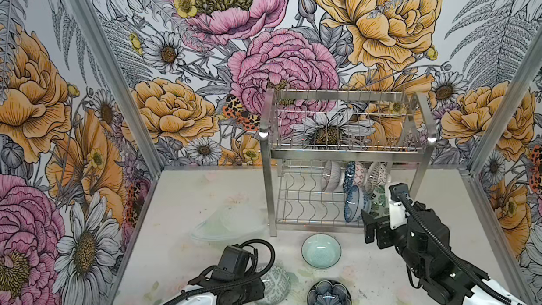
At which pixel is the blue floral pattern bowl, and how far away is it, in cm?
(352, 198), 106.9 cm
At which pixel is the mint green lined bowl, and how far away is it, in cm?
(321, 250), 99.6 cm
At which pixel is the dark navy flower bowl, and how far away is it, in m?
(329, 300), 0.898 m
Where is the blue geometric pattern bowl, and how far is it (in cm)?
(349, 174), 115.5 cm
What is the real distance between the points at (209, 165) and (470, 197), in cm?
94.9
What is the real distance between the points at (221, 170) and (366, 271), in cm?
64.4
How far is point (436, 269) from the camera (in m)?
0.595
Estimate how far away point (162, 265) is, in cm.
97.7
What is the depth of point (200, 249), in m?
1.010
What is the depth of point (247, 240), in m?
0.831
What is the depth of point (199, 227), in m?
1.065
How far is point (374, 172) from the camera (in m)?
1.141
